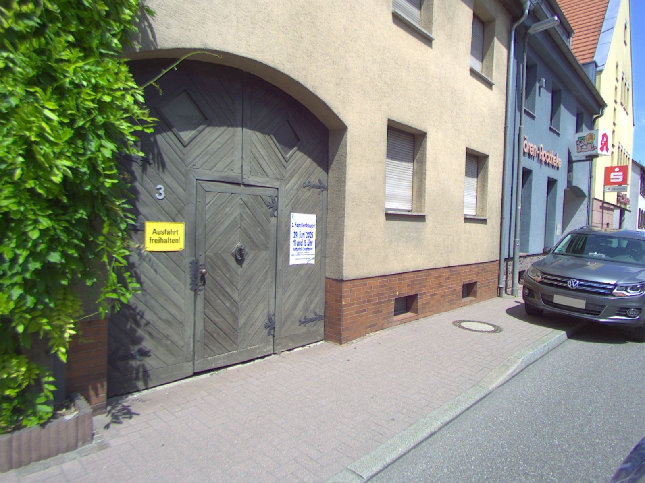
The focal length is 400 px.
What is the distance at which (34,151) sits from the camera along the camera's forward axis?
2.28m

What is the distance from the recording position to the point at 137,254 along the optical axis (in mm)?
3531

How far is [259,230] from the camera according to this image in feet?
14.4

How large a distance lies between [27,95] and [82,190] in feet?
1.87

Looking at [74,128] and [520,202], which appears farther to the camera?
[520,202]

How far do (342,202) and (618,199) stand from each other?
69.2 ft

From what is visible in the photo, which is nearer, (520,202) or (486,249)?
(486,249)

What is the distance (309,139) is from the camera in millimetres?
4833

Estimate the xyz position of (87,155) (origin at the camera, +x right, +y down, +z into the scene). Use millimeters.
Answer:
(-1412, -499, 2461)

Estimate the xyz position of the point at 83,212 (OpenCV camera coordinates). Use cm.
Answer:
(-151, -18, 260)

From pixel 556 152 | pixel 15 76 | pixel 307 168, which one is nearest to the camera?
pixel 15 76

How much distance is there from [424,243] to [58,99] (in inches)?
202

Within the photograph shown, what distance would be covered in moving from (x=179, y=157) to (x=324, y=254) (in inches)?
84.4

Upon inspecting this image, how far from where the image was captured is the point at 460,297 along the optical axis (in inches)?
289

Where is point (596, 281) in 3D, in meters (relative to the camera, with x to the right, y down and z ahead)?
(4.10, 0.58, 5.84)

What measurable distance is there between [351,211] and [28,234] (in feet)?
11.1

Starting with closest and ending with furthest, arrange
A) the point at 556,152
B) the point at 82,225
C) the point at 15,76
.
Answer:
the point at 15,76
the point at 82,225
the point at 556,152

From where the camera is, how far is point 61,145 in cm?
239

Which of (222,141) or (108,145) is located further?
(222,141)

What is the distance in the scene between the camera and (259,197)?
4.38 meters

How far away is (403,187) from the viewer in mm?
6234

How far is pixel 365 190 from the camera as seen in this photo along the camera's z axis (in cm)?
521

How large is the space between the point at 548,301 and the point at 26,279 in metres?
6.65
